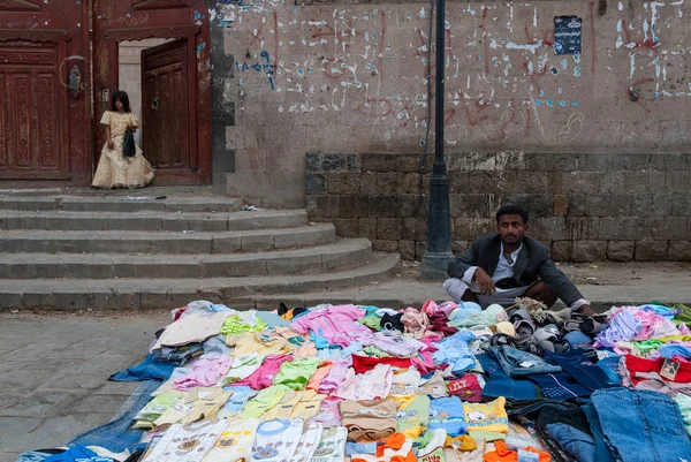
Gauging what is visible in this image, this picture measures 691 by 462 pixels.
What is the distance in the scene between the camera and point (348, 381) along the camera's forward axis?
14.5ft

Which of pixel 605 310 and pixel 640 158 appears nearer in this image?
pixel 605 310

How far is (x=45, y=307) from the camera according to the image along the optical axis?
7.66 m

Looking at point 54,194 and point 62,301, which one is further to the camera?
point 54,194

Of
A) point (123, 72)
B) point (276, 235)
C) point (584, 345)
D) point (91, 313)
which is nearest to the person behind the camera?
point (584, 345)

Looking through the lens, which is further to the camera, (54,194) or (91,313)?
(54,194)

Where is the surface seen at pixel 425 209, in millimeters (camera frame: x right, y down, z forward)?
(1144, -313, 10055)

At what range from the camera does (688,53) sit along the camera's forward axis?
394 inches

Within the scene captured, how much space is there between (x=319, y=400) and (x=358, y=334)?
125cm

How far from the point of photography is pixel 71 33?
10.8 m

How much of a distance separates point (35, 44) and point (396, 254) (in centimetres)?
635

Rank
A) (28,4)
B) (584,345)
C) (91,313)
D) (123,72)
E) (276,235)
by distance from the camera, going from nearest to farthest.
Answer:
(584,345) < (91,313) < (276,235) < (28,4) < (123,72)

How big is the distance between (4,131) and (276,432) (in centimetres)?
908

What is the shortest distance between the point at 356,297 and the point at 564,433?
4.46 m

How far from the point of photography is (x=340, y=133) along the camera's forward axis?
10.2 m

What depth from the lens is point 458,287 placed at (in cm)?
634

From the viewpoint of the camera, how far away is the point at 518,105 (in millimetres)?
10078

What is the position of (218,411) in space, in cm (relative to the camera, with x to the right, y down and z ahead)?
(-73, 104, 403)

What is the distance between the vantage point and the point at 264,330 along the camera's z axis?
17.8 feet

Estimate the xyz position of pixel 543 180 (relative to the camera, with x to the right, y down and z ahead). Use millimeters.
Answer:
(2815, -722, 10023)

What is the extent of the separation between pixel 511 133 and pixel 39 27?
23.9ft

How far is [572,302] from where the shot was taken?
5.75 m

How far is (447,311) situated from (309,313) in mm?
1127
